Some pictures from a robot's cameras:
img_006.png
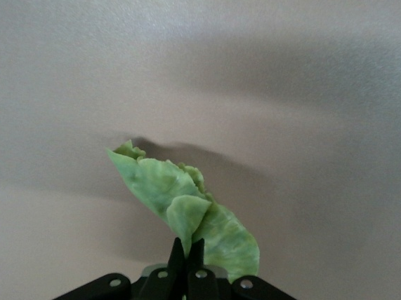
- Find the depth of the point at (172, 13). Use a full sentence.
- In camera coordinates, the point at (172, 13) has a depth of 16.2 centimeters.
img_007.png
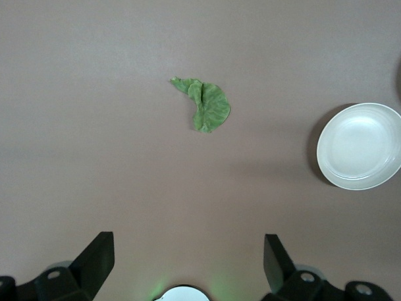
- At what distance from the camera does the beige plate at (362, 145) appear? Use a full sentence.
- The beige plate at (362, 145) is at a depth of 56.3 centimeters.
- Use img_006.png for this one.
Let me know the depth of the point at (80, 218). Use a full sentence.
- The distance between the camera and the point at (80, 218) comes out to 22.5 centimeters.
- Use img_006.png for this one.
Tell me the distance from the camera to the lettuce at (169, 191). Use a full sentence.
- Looking through the camera, the lettuce at (169, 191) is about 16.3 centimeters away.
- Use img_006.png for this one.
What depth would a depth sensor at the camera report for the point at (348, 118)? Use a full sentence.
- Seen from the camera, the point at (348, 118) lies at a depth of 17.5 centimeters.
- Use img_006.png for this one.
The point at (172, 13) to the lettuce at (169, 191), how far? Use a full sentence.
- A string stretched from the point at (172, 13) to the lettuce at (169, 191) would measure 10.5 centimeters.
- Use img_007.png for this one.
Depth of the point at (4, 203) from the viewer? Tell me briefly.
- The point at (4, 203) sits 66.3 centimeters from the camera.
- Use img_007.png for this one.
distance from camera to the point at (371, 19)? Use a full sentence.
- Seen from the camera, the point at (371, 19) lies at a depth of 50.9 centimeters.
